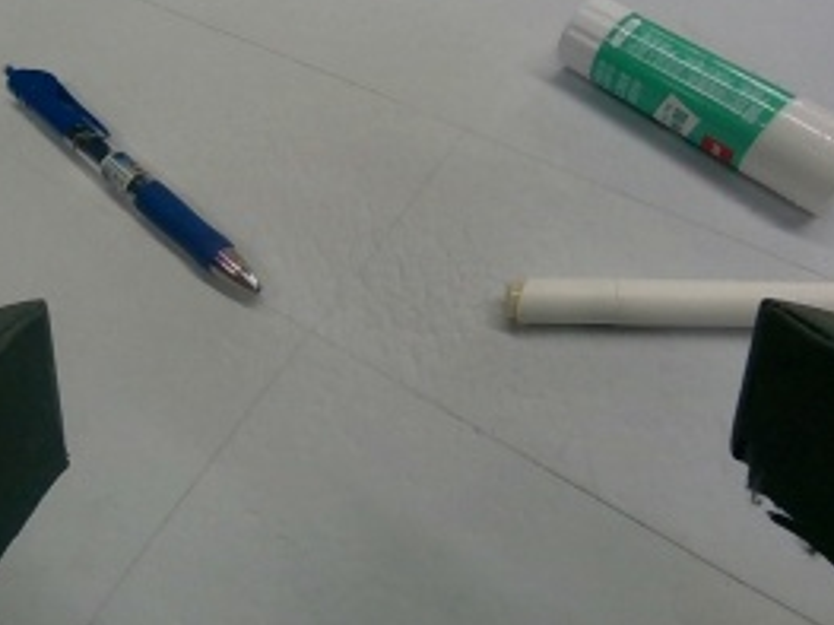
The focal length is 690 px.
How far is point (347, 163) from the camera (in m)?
0.23
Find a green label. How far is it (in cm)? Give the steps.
Location: (658, 71)
Edge pixels: (601, 47), (759, 128)
Apparent span = √((759 − 601)² + (128 − 47)²) = 178 px
Real span ≈ 5.4 cm
Distance = focal length × real span / apparent span = 690 × 5.4 / 178 = 20.9 cm
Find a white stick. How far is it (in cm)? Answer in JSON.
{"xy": [543, 302], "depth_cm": 19.0}
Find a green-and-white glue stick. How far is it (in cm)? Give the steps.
Location: (778, 138)
Edge pixels: (693, 141), (734, 63)
Apparent span = √((734 − 693)² + (141 − 63)²) = 88 px
Real span ≈ 2.5 cm
Distance = focal length × real span / apparent span = 690 × 2.5 / 88 = 19.6 cm
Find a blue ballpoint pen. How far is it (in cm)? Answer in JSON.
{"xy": [36, 87], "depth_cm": 25.8}
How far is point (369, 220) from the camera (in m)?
0.22
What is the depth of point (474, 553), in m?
0.17
